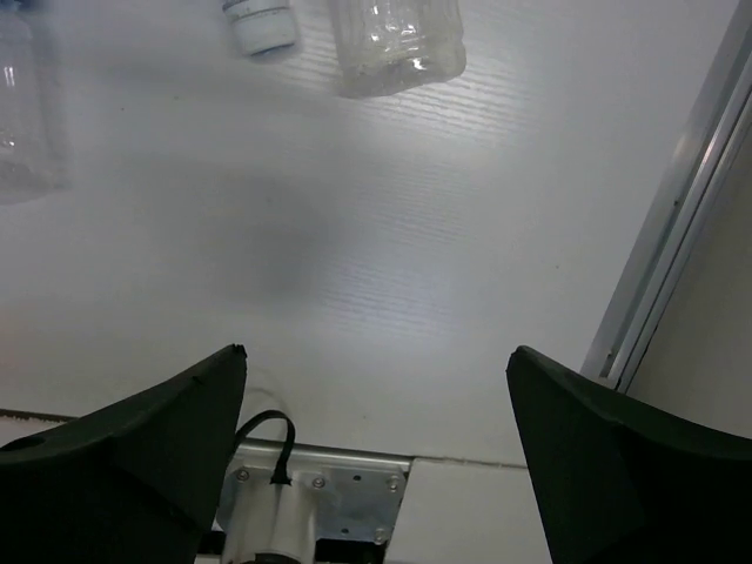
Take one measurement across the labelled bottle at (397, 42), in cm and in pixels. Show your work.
Actual size ≈ 7.1 cm
Edge pixels: (337, 49), (462, 36)
Apparent size = √((462 - 337)² + (49 - 36)²) = 126 px
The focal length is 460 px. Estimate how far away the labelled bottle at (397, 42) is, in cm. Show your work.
Distance from the camera = focal length · actual size / apparent size = 460 · 7.1 / 126 = 25.9 cm
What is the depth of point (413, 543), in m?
0.408
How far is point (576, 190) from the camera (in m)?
0.302
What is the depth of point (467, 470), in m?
0.383
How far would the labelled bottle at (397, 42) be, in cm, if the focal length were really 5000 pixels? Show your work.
Distance from the camera = focal length · actual size / apparent size = 5000 · 7.1 / 126 = 281.7 cm
